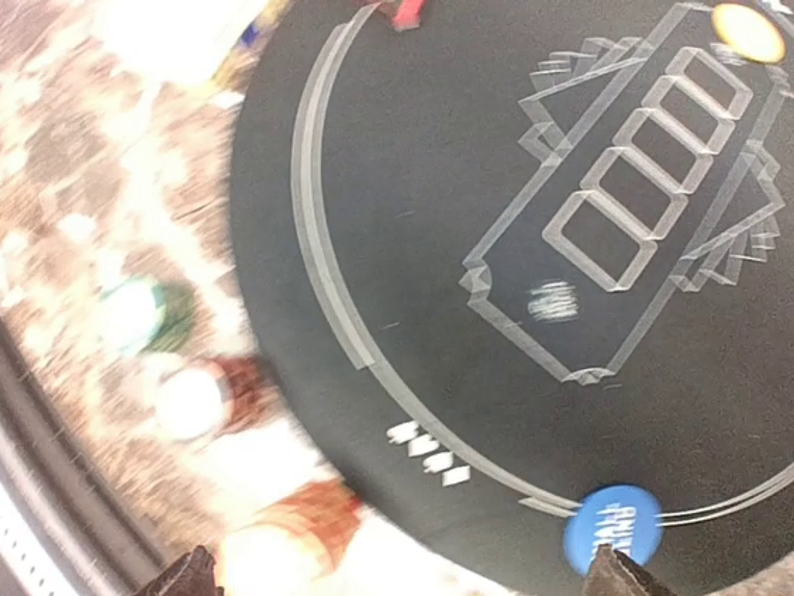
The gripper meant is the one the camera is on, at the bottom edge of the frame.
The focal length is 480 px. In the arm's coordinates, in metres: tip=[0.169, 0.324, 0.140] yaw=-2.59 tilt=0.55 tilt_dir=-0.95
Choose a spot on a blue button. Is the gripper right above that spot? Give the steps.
Blue button: at (618, 517)
Going straight down, the gripper lands at: (417, 477)
Offset right in the image ≈ 0.098 m
Offset up in the image ≈ -0.024 m
Image right, in the arm's axes = (cos(yaw), sin(yaw)) = (cos(-2.59), sin(-2.59)) = (-0.852, -0.524)
Image up, in the arm's axes = (-sin(yaw), cos(yaw)) = (0.524, -0.852)
Move = offset right × image right + offset up × image up = 0.098 × (-0.852, -0.524) + (-0.024) × (0.524, -0.852) = (-0.096, -0.031) m
Goal = tip + move = (0.169, 0.324) + (-0.096, -0.031) = (0.073, 0.293) m
Distance to move = √((-0.096)² + (-0.031)²) = 0.101 m
Lined up (within 0.02 m)? 0.101 ≥ 0.02, so no
